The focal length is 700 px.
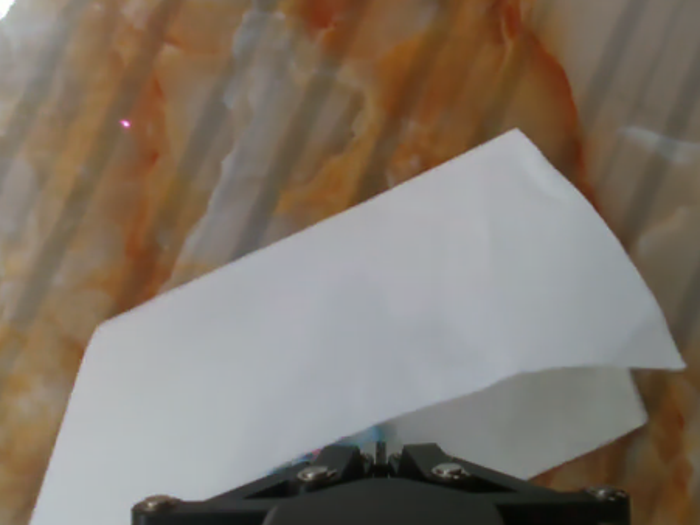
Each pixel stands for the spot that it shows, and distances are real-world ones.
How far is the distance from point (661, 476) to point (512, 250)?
0.412 ft

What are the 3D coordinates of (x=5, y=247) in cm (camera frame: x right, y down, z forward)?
(-15.8, -0.7, 33.6)

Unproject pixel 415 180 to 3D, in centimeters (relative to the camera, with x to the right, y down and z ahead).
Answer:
(3.0, -3.8, 32.6)

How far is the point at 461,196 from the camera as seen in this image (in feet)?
1.042

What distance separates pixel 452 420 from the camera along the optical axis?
1.044ft

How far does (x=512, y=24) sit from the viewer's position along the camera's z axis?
0.327 meters

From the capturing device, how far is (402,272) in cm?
31.6

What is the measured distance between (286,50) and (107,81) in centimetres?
8.4

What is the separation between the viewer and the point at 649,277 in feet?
1.045

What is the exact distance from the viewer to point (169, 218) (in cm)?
33.2

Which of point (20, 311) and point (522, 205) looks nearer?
point (522, 205)

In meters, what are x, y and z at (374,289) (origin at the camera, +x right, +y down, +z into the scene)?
(0.011, 0.012, 0.316)

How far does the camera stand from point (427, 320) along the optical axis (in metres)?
0.309

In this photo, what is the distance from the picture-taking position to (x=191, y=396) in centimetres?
31.6

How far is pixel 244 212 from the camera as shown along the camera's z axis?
33.1 cm

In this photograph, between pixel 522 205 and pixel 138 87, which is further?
pixel 138 87

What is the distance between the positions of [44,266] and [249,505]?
250 millimetres

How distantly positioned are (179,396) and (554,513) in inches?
8.95

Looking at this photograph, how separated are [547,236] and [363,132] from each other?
97 millimetres

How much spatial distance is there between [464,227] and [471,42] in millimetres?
89
